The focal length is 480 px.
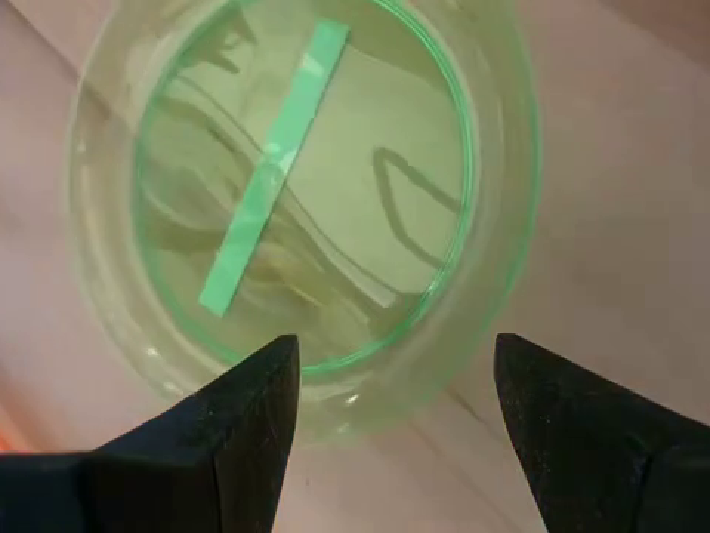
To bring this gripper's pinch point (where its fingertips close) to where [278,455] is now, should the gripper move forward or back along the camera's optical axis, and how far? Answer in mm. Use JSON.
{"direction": "back", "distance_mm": 22}

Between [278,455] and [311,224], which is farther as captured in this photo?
[311,224]

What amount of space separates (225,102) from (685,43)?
0.422ft

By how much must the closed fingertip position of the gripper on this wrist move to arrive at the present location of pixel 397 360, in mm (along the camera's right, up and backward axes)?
(1, -7, -28)

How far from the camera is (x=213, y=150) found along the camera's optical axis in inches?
6.35

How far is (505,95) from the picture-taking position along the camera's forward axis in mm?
124

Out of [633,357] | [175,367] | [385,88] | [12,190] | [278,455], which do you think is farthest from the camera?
[12,190]

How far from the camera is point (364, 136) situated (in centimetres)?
14.0

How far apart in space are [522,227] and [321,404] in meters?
0.08

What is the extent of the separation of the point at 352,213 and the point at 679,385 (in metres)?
0.09

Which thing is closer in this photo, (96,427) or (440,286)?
(440,286)

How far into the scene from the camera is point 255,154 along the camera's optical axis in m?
0.15

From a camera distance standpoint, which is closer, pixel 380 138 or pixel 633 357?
pixel 633 357

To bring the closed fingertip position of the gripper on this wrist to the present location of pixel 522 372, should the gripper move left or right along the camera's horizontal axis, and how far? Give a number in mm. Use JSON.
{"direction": "right", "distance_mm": 21}

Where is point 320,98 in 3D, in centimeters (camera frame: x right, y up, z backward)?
(-1.1, 5.1, -14.5)

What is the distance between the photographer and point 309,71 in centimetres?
14.7

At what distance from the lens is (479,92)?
5.00 inches

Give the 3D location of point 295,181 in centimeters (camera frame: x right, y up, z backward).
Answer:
(-1.9, 2.6, -14.9)

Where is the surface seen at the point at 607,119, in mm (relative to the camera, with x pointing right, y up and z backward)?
(61, 35, -115)

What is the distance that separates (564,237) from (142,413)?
15.5 centimetres

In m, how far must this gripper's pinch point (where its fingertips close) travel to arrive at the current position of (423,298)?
0.03

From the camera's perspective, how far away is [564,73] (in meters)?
0.12

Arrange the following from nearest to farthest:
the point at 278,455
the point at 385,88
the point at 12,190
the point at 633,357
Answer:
the point at 278,455, the point at 633,357, the point at 385,88, the point at 12,190

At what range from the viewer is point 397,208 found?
0.448ft

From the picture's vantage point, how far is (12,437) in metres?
0.21

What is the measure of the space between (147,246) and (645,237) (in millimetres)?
156

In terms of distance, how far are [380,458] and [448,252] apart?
0.207 ft
